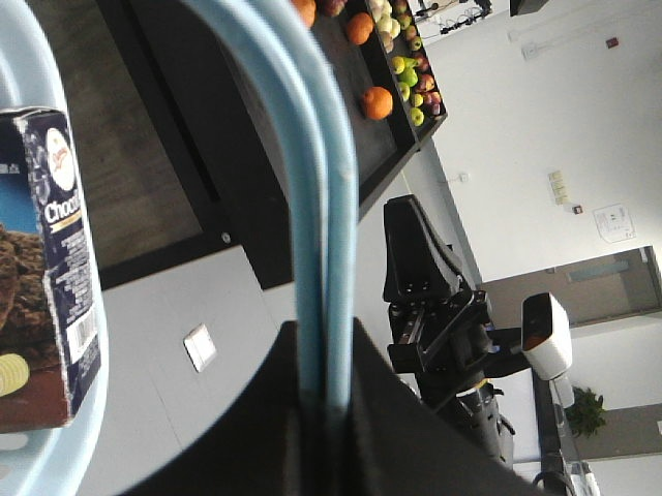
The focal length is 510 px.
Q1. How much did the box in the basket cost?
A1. Can't tell from the photo.

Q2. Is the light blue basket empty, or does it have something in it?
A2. It has something in it.

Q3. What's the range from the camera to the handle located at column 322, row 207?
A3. 0.083 metres

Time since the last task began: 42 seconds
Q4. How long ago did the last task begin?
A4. The last task began 42 seconds ago.

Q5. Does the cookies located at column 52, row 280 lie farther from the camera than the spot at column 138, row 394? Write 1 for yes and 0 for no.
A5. 0

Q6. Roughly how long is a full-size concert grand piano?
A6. A full-size concert grand piano is about 2.7 metres long.

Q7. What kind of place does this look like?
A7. A mock shop or lab, indoors

